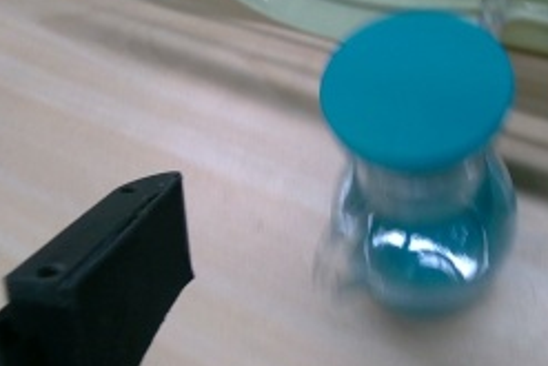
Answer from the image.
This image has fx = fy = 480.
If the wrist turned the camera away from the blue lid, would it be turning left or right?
Left
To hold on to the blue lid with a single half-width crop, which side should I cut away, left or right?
Left
